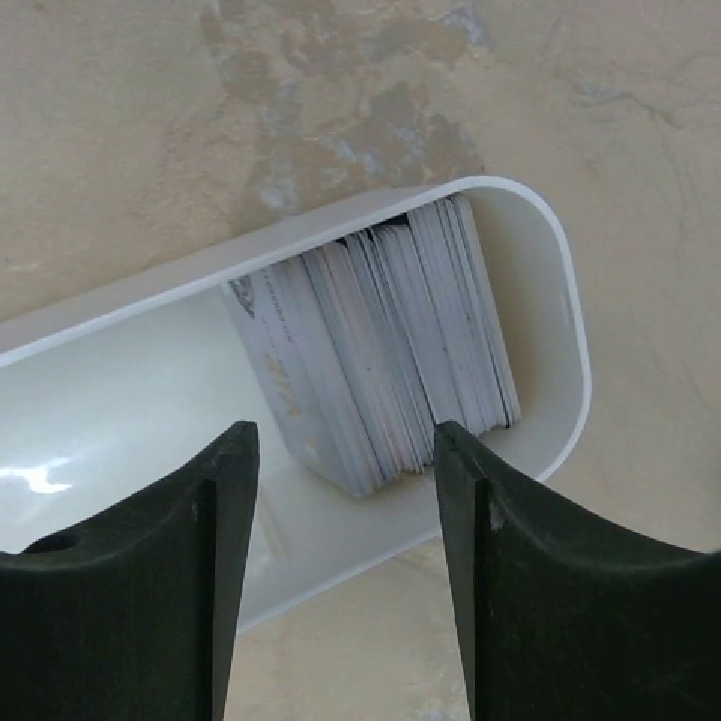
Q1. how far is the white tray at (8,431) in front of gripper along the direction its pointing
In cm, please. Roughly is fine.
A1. 3

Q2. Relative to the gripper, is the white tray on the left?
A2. yes

